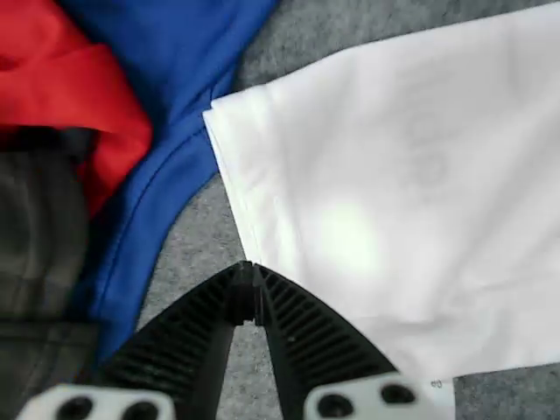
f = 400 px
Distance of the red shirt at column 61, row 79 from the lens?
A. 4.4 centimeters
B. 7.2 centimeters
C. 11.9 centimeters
C
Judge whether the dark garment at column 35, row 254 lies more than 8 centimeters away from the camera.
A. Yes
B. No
A
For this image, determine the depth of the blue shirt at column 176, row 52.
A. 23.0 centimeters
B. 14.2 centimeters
B
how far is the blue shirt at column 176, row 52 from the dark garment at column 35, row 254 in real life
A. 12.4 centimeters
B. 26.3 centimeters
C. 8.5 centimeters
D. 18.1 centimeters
C
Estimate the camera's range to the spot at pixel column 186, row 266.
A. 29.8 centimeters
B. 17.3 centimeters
B
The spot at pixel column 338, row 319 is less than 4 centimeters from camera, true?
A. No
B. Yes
A
